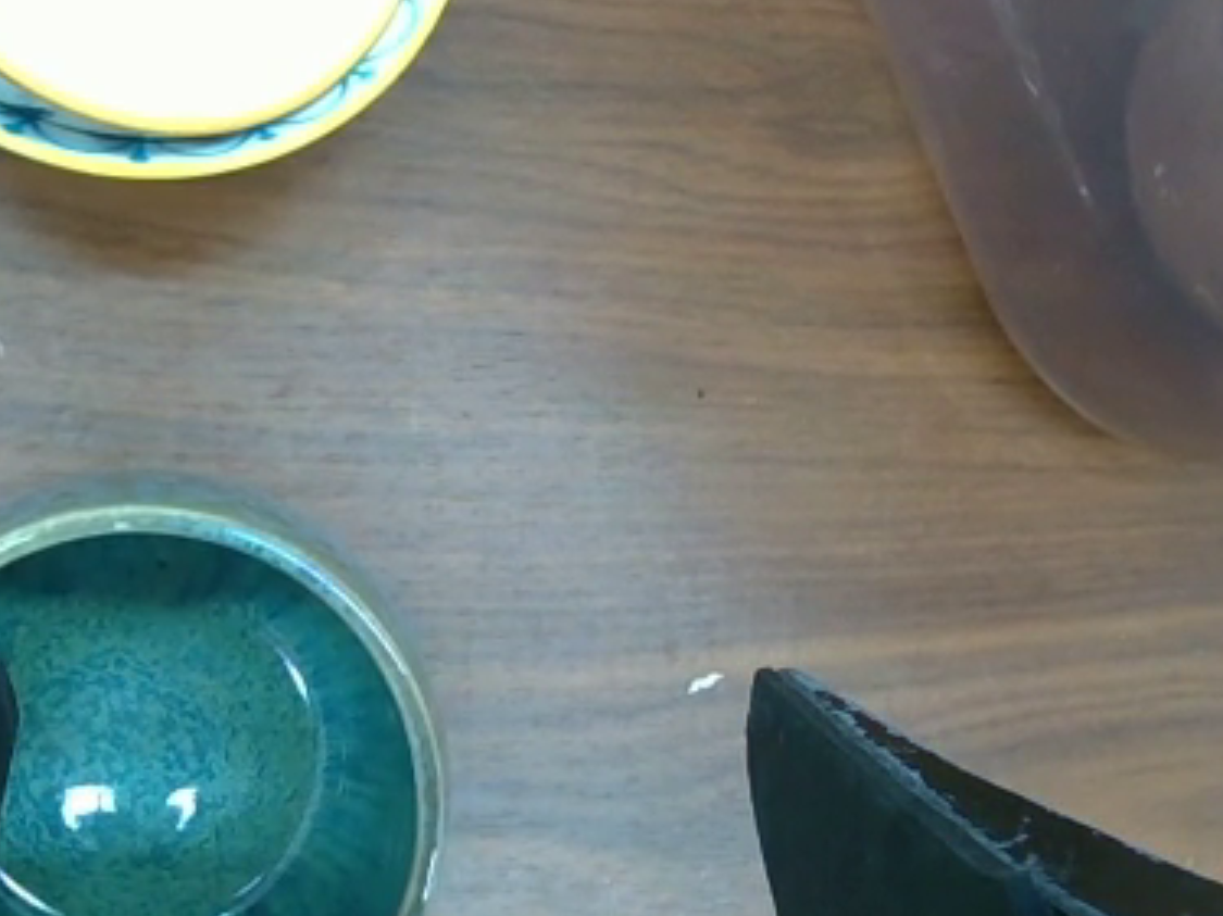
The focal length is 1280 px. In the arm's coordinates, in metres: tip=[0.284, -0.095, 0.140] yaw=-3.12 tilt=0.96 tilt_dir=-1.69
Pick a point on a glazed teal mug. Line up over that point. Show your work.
Glazed teal mug: pixel (223, 800)
Spot straight below the gripper: (283, 664)
Offset right in the image ≈ -0.012 m
Offset up in the image ≈ -0.028 m
Image right, in the arm's axes = (cos(yaw), sin(yaw)) = (cos(-3.12), sin(-3.12)) = (-1.000, -0.022)
Image up, in the arm's axes = (-sin(yaw), cos(yaw)) = (0.022, -1.000)
Move = offset right × image right + offset up × image up = -0.012 × (-1.000, -0.022) + (-0.028) × (0.022, -1.000) = (0.011, 0.028) m
Target = tip + move = (0.284, -0.095) + (0.011, 0.028) = (0.295, -0.067) m
Distance to move = √(0.011² + 0.028²) = 0.030 m
Already lined up (within 0.02 m)? 0.030 ≥ 0.02, so no
